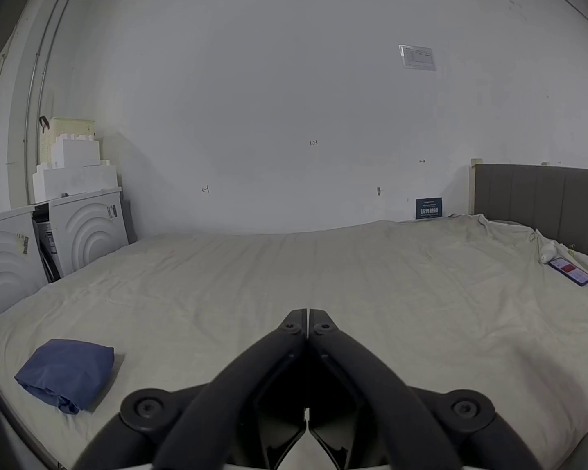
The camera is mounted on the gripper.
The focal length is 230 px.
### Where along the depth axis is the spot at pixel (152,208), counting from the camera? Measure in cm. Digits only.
134.2

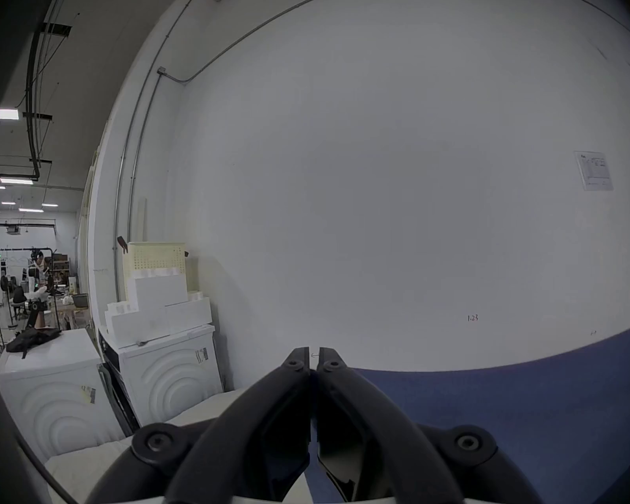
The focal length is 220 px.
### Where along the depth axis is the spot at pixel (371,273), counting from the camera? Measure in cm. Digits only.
82.4

